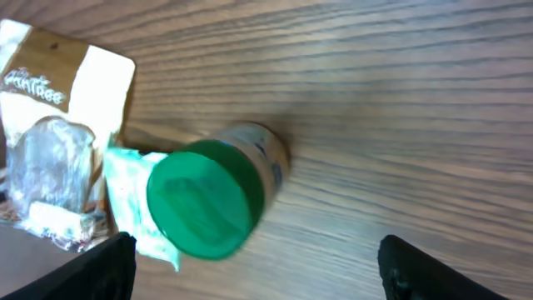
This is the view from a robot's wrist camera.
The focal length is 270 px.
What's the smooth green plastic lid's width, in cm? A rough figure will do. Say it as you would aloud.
Seven centimetres
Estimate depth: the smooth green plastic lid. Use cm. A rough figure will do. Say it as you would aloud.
Fourteen centimetres
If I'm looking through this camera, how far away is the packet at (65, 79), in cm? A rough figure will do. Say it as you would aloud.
Twenty-three centimetres
